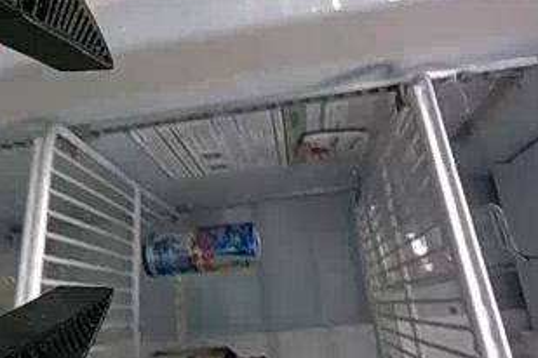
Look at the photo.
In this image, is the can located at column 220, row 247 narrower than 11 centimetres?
yes

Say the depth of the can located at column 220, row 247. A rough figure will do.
42 centimetres

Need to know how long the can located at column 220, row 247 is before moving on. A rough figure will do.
13 centimetres

